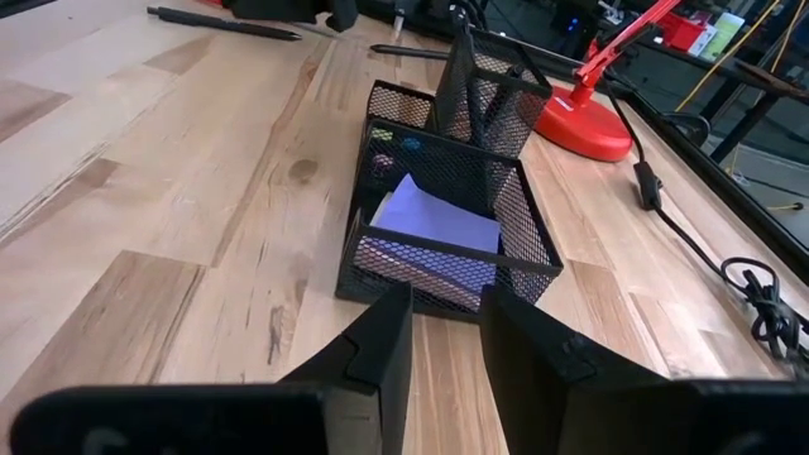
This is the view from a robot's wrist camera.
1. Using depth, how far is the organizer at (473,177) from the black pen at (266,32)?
I'd say 12.2 in.
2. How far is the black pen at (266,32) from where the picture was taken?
17.3 in, roughly.
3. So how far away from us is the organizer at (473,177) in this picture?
Looks like 11.2 in.
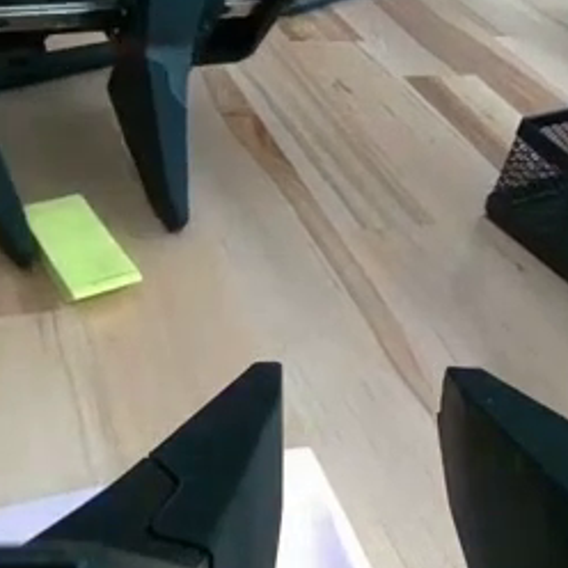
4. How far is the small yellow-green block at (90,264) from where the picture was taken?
8.3 in, roughly.
